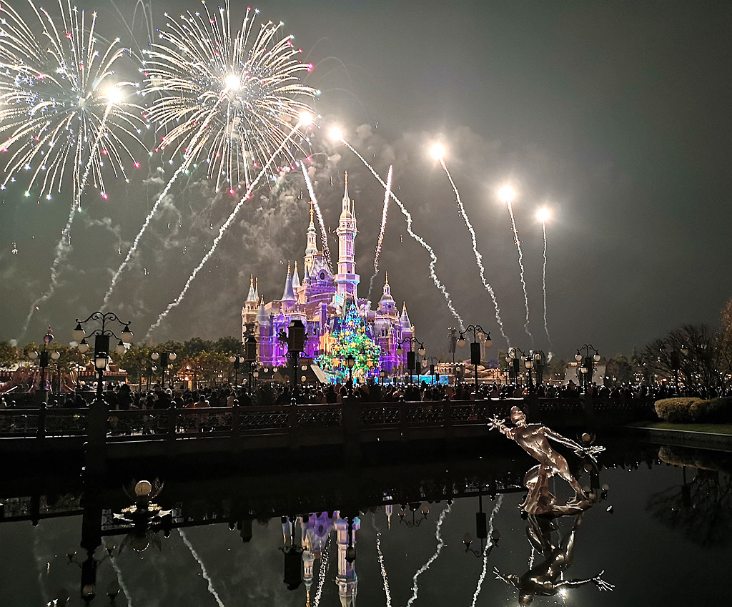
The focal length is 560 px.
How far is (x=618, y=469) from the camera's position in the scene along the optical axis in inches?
727

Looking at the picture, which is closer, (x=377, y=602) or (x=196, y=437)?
(x=377, y=602)

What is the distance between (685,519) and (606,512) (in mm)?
1535

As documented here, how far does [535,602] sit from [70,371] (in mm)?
62861

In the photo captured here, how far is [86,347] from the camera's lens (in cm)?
2420

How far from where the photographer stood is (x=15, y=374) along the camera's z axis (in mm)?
59094

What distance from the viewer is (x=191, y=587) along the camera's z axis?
324 inches

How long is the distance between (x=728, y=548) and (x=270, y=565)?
7903 mm

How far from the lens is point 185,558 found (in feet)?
31.4

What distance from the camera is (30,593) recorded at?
792cm

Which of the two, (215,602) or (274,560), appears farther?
(274,560)

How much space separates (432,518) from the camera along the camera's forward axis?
12219mm

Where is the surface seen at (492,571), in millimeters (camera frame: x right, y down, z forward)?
(1977, 4177, 8711)

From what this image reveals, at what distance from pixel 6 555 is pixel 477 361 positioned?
23.8 metres

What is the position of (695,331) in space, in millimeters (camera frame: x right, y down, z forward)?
(26278, 2221, 44531)

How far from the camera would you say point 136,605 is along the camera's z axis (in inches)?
295

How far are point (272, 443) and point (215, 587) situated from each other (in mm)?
10792

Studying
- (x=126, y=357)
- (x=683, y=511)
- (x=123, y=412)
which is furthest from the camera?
(x=126, y=357)

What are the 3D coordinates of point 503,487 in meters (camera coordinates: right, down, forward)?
(3.81, 5.08, 15.46)

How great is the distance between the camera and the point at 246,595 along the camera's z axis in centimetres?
785

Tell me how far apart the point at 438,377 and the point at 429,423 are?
42805 mm

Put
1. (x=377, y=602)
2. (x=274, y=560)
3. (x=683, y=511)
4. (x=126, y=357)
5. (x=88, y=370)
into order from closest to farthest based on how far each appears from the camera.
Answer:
(x=377, y=602) < (x=274, y=560) < (x=683, y=511) < (x=88, y=370) < (x=126, y=357)

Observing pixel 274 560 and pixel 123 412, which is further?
pixel 123 412
